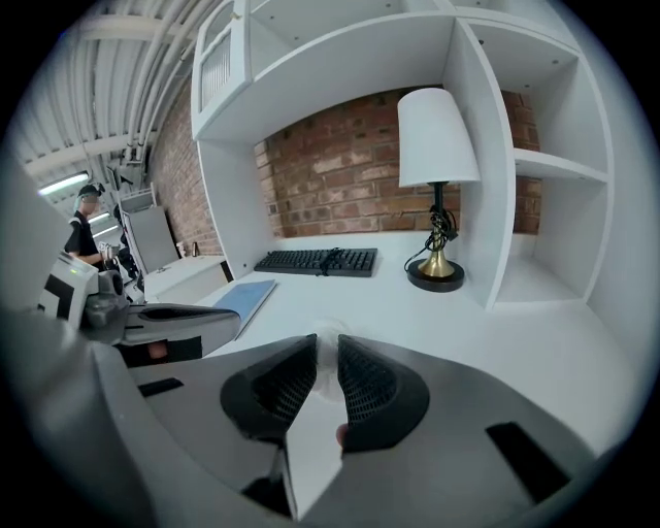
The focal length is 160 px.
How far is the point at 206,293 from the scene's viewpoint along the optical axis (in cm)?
85.6

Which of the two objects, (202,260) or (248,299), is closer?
(248,299)

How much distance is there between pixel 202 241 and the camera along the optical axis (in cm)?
123.5

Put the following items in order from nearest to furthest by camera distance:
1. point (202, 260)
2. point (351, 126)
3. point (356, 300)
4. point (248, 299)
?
point (356, 300)
point (248, 299)
point (351, 126)
point (202, 260)

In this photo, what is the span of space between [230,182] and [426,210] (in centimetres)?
67.0

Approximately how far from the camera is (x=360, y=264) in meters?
0.401

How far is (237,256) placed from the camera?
518 mm

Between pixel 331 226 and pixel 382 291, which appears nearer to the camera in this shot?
pixel 382 291

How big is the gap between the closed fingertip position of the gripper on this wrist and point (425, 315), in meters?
0.217

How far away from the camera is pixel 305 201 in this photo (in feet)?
2.008

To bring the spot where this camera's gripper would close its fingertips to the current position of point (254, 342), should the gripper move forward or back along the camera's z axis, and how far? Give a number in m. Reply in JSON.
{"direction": "forward", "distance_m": 0.133}

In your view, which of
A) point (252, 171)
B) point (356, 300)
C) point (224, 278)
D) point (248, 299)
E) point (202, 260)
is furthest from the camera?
point (202, 260)

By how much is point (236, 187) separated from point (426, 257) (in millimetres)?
673

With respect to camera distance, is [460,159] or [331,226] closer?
[460,159]

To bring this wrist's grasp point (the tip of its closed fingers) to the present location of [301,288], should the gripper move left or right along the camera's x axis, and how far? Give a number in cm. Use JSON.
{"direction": "left", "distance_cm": 6.3}

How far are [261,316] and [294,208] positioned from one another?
19.17 inches

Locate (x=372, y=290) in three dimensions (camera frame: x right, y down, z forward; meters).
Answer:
(0.096, 0.063, 0.332)

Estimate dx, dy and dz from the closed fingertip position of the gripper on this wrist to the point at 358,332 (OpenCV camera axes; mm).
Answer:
(54, 60, 127)

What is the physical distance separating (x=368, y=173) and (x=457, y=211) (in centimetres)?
31.0

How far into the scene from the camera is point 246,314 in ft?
0.994

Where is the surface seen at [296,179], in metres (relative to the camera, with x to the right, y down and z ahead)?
(-0.132, -0.334, 0.587)

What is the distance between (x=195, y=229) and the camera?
4.032 feet

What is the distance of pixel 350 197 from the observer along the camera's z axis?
1.734ft

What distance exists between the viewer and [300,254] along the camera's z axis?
1.823 feet

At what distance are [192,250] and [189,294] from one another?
36.42 inches

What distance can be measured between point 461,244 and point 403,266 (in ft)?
0.552

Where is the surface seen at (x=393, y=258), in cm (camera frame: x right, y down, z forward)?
(19.9, -1.0, 46.0)
